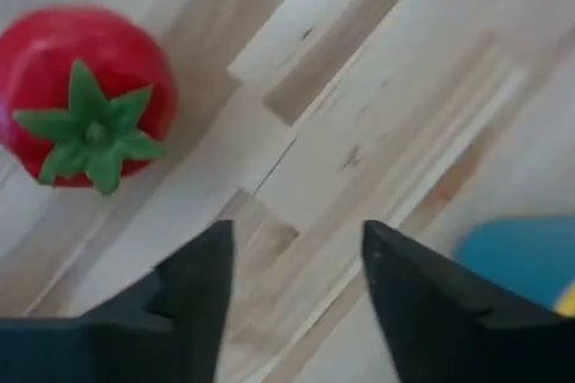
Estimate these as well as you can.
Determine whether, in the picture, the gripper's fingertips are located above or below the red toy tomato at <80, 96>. In the picture, the gripper's fingertips are below the red toy tomato at <80, 96>.
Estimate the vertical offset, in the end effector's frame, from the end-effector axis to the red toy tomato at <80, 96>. The gripper should go 3.6 centimetres up.
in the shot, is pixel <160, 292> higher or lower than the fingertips Pixel <160, 292> is lower in the shot.
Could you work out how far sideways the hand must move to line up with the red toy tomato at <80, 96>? Should be 6.9 centimetres left.
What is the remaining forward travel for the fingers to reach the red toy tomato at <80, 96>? 2.7 centimetres more.
